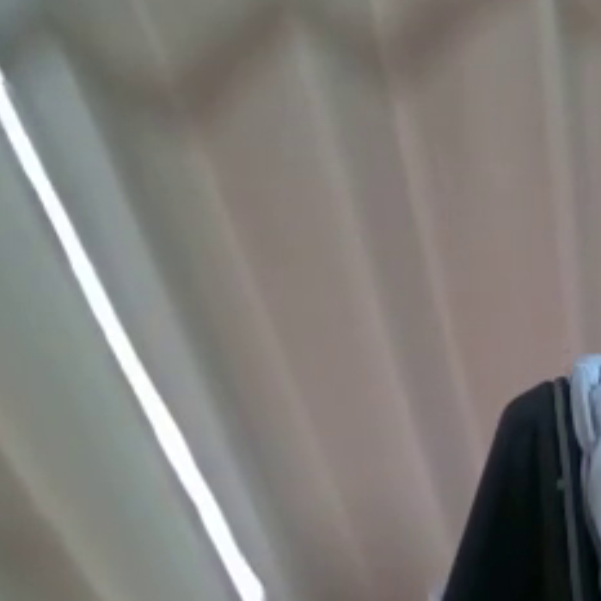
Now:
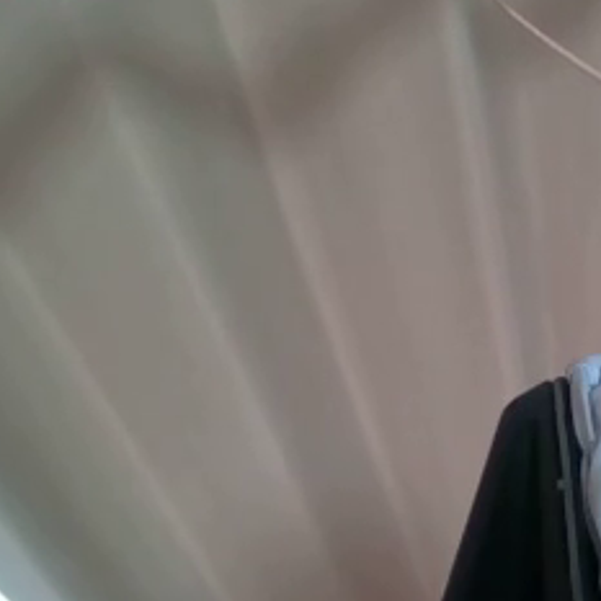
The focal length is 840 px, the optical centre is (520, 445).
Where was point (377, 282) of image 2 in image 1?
[466, 205]
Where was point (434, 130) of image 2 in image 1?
[520, 84]
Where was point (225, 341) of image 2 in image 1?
[354, 234]
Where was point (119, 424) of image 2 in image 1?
[264, 301]
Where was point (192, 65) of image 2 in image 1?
[350, 23]
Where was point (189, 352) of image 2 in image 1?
[326, 242]
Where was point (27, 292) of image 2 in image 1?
[213, 187]
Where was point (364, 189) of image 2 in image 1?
[463, 128]
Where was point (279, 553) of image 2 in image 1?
[372, 423]
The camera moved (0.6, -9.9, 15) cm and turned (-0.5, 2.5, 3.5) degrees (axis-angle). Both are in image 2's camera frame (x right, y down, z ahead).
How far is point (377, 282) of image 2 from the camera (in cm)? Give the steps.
Match in image 1: (466, 205)
Lens distortion: small
With the camera's turn undone = (466, 205) rotated by (0.5, -2.5, -3.5) degrees = (414, 201)
Disparity in y = 201 - 282 = -81 px
Pixels from centre = 201 - 445 = -244 px
Depth = (focal length × move down - pixels from centre × move ahead) / disparity = (840 × (-9.9) - (-244) × 15) / (-81) = (-8316 - (-3660)) / (-81) = -4656 / (-81) = 57.5 cm
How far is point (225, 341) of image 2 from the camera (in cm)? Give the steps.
Match in image 1: (354, 234)
Lens distortion: small
With the camera's turn undone = (354, 234) rotated by (0.5, -2.5, -3.5) degrees = (302, 236)
Disparity in y = 236 - 341 = -105 px
Pixels from centre = 236 - 445 = -209 px
Depth = (focal length × move down - pixels from centre × move ahead) / disparity = (840 × (-9.9) - (-209) × 15) / (-105) = (-8316 - (-3135)) / (-105) = -5181 / (-105) = 49.3 cm
